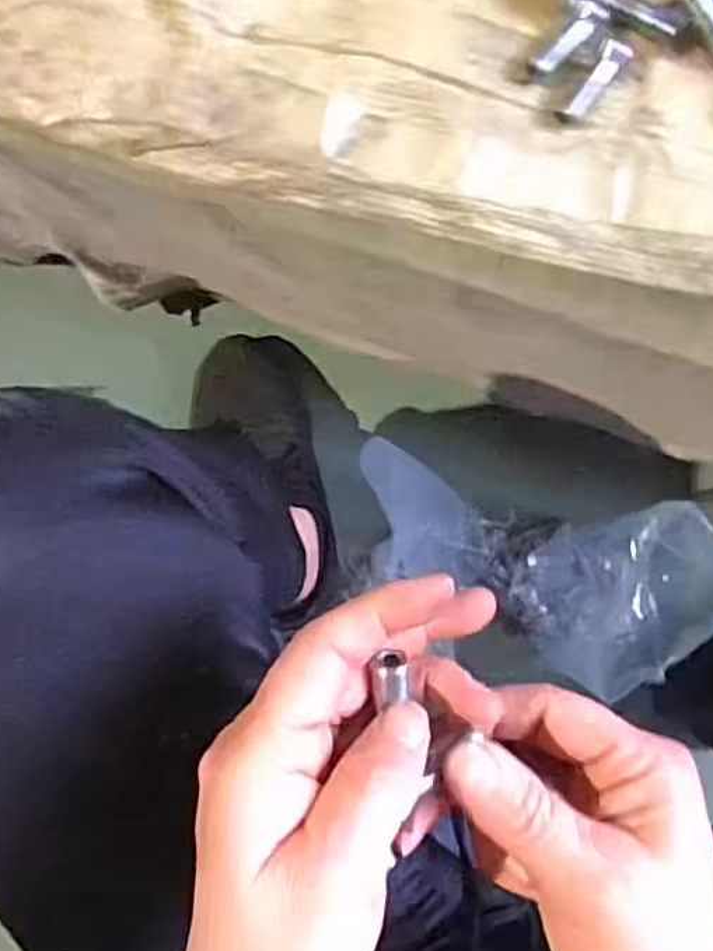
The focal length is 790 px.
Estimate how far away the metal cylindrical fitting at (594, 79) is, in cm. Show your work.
Endpoints: (622, 42), (568, 123)
Real size ≈ 4.1 cm
Apparent size = sqrt((622 - 568)^2 + (123 - 42)^2) = 97 px
Depth = focal length * real size / apparent size = 790 * 4.1 / 97 = 33.4 cm
